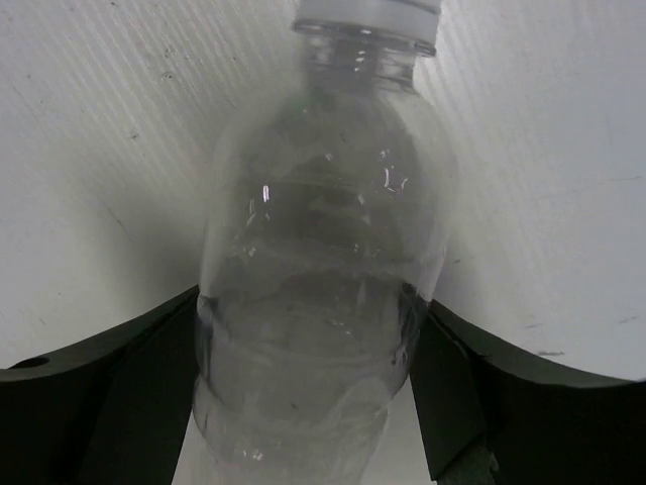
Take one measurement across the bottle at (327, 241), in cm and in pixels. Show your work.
Real size ~ 8.6 cm
Edge pixels: (206, 230), (444, 253)
Size in the image = sqrt((444 - 206)**2 + (253 - 230)**2) = 239 px
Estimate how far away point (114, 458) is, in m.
0.080
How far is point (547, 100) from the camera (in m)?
0.123
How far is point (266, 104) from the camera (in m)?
0.122
